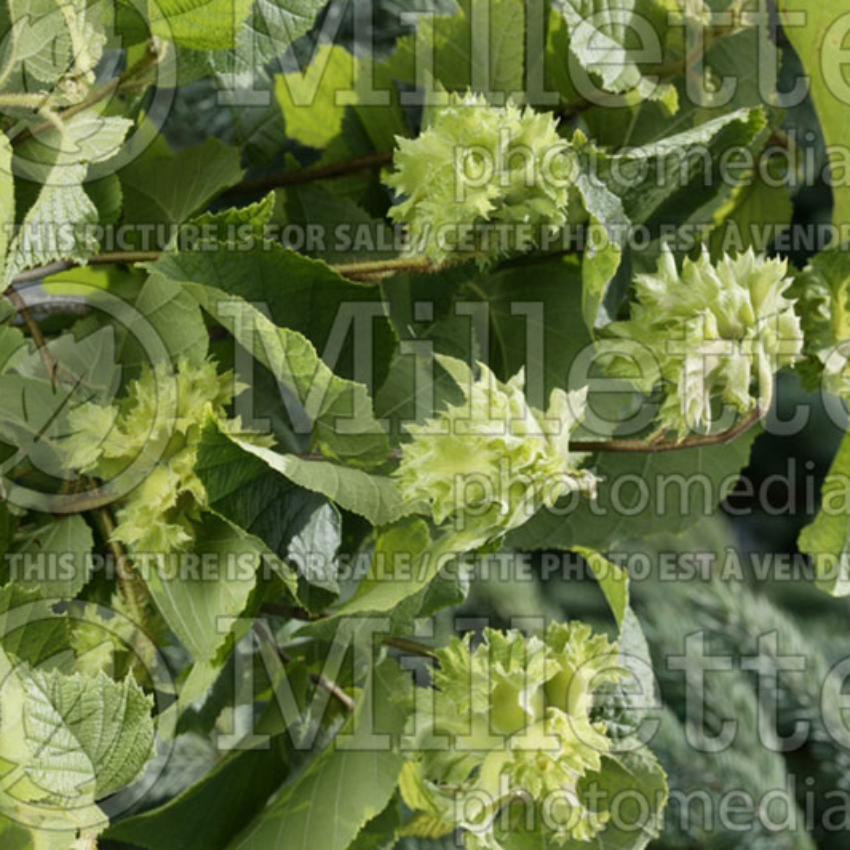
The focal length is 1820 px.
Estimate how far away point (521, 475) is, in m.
0.39
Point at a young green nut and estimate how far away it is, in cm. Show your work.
Position in the image: (492, 454)
Edge pixels: (398, 480), (582, 414)
Apparent span = √((582 − 398)² + (480 − 414)²) = 195 px
Physical span ≈ 4.2 cm
Distance from the camera = focal length × physical span / apparent span = 1820 × 4.2 / 195 = 39.2 cm
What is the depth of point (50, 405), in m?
0.42
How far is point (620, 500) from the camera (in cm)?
47.4
